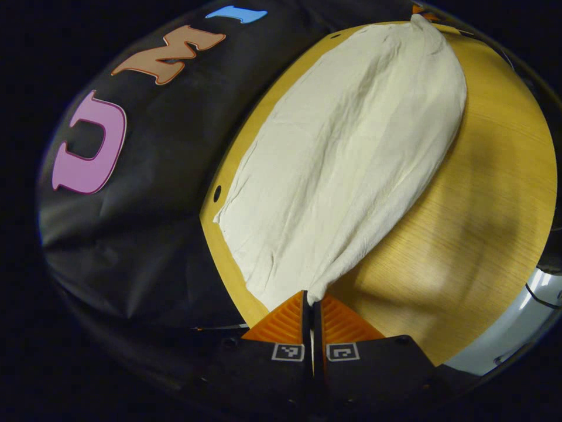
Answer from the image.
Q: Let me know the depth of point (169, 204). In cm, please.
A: 32.0 cm
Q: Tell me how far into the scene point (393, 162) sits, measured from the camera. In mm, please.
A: 100 mm
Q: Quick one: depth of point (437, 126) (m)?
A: 0.078 m
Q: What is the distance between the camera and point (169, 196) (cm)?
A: 31.4 cm
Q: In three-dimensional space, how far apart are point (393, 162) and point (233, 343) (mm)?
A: 148 mm
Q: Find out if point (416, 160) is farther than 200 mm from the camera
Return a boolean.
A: false
